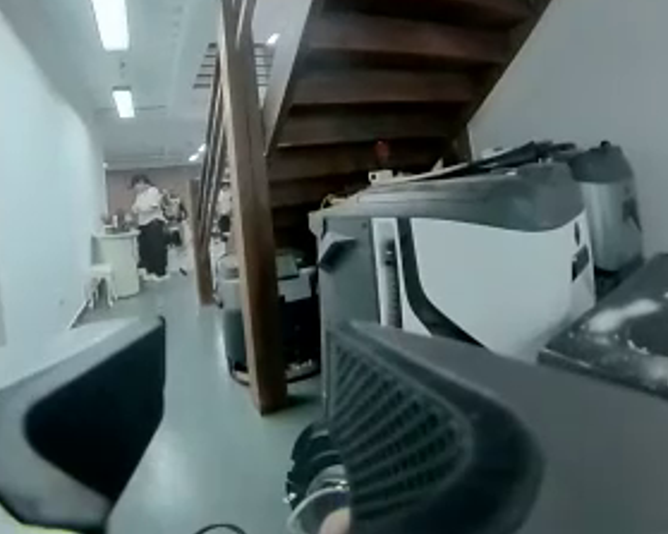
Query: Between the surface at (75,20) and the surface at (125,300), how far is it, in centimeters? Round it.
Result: 300cm
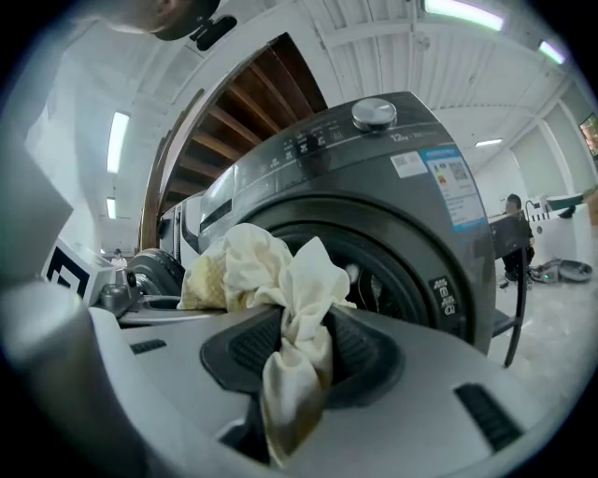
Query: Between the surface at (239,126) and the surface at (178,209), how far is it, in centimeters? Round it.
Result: 111cm
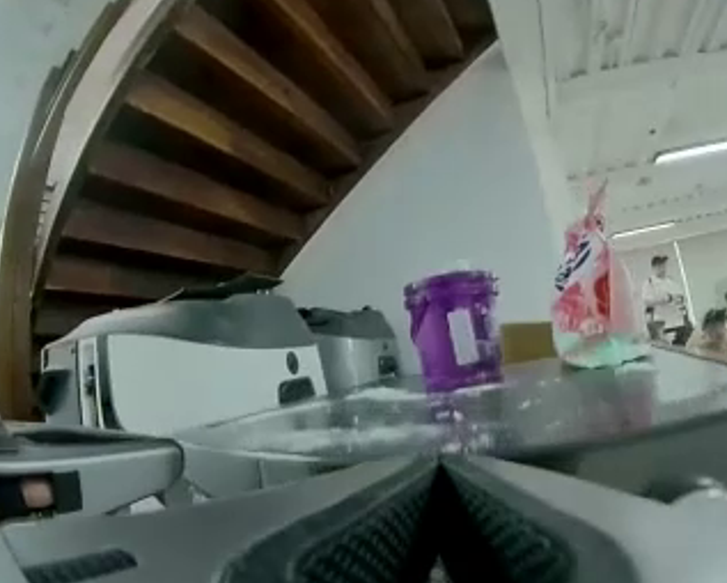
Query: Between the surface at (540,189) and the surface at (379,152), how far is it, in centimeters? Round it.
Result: 88cm
